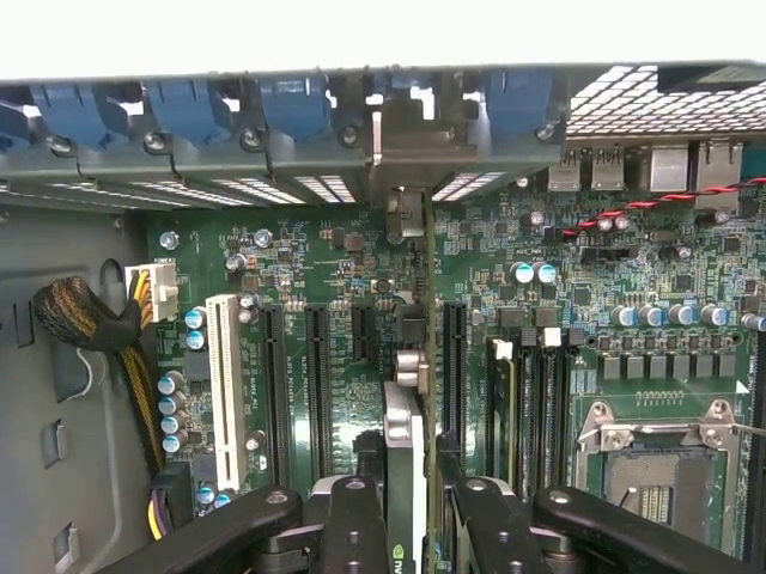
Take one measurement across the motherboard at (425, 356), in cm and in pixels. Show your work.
Actual size ~ 27.2 cm
Endpoints: (157, 342), (752, 374)
Size in pixels = sqrt((752 - 157)**2 + (374 - 342)**2) = 596 px
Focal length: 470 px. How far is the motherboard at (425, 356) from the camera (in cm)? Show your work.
Depth = focal length * actual size / size in pixels = 470 * 27.2 / 596 = 21.4 cm
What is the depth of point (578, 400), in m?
0.215
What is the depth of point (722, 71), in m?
0.068
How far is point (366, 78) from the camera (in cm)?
9.3
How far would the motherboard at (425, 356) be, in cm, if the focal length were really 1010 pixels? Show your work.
Depth = focal length * actual size / size in pixels = 1010 * 27.2 / 596 = 46.1 cm
